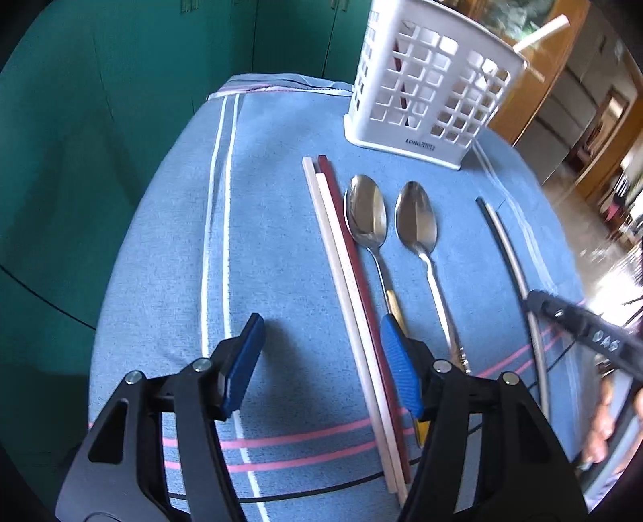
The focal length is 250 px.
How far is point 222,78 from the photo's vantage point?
0.796 m

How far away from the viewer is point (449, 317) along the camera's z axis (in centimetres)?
14.8

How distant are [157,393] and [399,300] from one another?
13.9 centimetres

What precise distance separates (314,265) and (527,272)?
21.8 cm

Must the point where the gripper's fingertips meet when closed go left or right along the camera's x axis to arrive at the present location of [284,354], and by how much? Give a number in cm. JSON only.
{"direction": "left", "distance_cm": 1.9}

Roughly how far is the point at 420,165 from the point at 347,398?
0.728 ft

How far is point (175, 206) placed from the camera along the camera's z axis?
15.3cm

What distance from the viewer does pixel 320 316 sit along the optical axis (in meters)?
0.135

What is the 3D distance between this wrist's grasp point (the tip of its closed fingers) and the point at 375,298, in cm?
3.8

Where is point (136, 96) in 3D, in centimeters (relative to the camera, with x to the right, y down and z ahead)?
(-42.9, -37.1, 36.1)

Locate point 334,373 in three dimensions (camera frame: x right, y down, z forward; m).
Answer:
(0.007, 0.062, 0.120)

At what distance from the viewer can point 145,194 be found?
15.6 cm

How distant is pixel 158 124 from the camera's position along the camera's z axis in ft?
1.624

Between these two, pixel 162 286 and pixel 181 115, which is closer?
pixel 162 286

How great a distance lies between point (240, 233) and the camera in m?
0.152

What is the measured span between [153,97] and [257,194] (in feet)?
1.929

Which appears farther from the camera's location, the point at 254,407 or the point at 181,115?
the point at 181,115

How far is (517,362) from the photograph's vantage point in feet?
0.451

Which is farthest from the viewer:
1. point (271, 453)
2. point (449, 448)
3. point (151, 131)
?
point (151, 131)

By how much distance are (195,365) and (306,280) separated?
84 millimetres

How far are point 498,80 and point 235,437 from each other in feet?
1.053

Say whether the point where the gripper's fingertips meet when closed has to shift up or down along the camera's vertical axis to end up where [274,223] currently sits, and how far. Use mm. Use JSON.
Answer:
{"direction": "up", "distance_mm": 56}

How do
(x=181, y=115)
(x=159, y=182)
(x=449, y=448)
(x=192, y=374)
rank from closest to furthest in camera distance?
(x=449, y=448) < (x=192, y=374) < (x=159, y=182) < (x=181, y=115)

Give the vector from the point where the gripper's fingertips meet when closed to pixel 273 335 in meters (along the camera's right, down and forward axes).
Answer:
(-0.025, 0.008, -0.006)

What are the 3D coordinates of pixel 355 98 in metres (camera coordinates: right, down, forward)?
(0.034, -0.155, 0.208)

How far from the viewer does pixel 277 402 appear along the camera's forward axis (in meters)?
0.107

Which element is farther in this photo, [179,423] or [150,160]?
[150,160]
